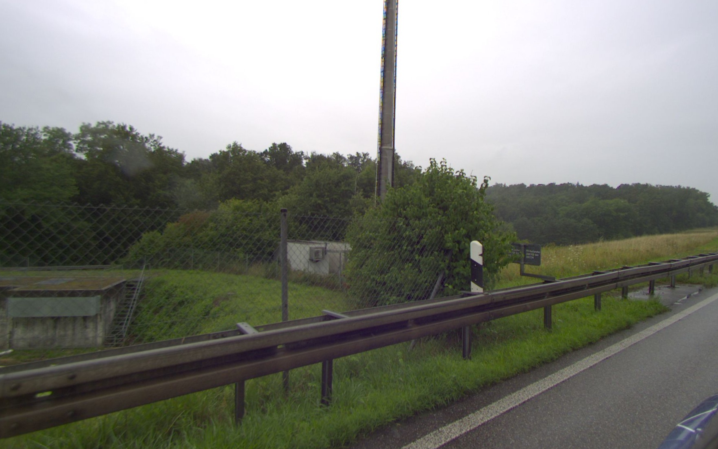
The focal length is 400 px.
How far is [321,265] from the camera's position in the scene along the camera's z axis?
34951 mm

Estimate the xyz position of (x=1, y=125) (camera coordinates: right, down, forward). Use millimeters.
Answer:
(-38052, -10118, 43668)

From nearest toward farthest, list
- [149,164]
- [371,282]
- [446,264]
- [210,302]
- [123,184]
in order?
1. [446,264]
2. [371,282]
3. [210,302]
4. [123,184]
5. [149,164]

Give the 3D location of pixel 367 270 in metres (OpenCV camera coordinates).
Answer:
(0.16, 0.81, 7.30)

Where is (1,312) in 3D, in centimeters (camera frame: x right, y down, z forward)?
(-2021, 480, 2318)

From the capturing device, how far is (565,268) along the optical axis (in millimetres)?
13814

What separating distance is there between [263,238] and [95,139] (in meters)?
39.4

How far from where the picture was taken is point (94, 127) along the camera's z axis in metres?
72.7

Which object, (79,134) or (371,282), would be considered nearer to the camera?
(371,282)

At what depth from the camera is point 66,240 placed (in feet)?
165

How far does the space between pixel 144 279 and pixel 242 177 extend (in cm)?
4166

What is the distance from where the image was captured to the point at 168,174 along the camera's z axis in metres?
61.7

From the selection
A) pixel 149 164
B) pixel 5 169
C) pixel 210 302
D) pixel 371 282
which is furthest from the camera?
pixel 149 164

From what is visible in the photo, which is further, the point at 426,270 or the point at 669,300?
the point at 669,300

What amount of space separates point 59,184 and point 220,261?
27347 millimetres

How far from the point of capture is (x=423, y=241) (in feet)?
18.9

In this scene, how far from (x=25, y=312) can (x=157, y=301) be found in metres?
6.63

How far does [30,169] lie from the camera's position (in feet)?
153

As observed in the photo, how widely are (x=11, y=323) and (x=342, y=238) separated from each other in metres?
22.0

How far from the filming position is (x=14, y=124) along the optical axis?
45020mm

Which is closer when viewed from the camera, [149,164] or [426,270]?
[426,270]

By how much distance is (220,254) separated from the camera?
3346 centimetres

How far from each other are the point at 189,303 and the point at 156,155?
135ft
